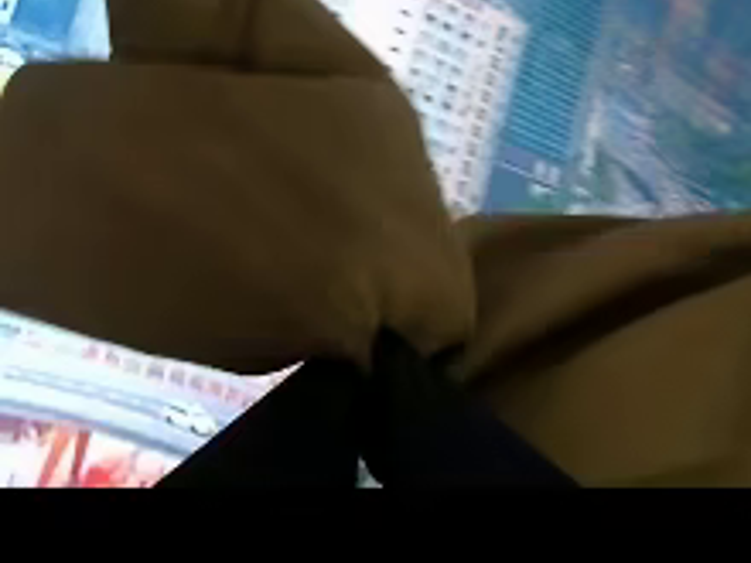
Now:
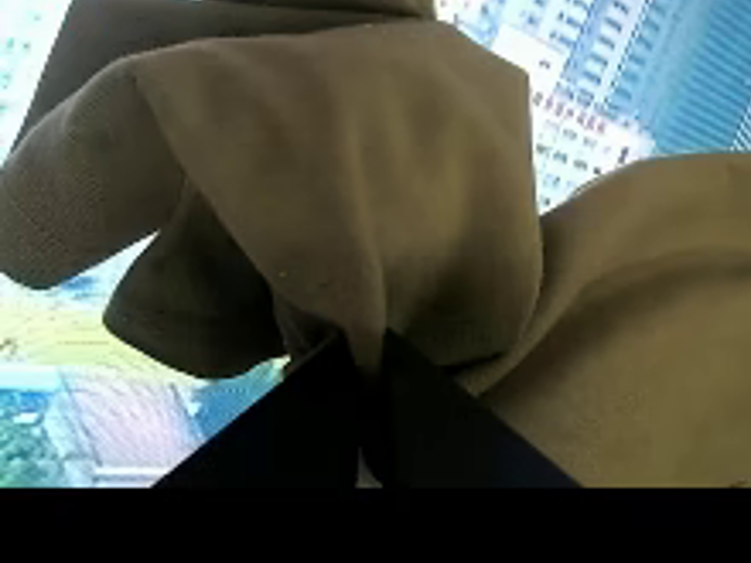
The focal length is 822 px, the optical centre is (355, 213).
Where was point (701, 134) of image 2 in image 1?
[555, 4]
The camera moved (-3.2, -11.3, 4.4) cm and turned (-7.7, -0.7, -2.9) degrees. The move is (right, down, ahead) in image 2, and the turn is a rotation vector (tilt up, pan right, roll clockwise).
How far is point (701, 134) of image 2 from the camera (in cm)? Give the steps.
Same point in image 1: (555, 4)
Lens distortion: small
Without the rotation = (555, 4) rotated by (7.7, 0.7, 2.9) degrees = (588, -108)
Disparity in y = -108 - 134 = -242 px
Pixels from centre = -108 - 213 = -321 px
Depth = (focal length * move down - pixels from centre * move ahead) / disparity = (822 * (-11.3) - (-321) * 4.4) / (-242) = (-9288.6 - (-1412.4)) / (-242) = -7876.2 / (-242) = 32.5 cm
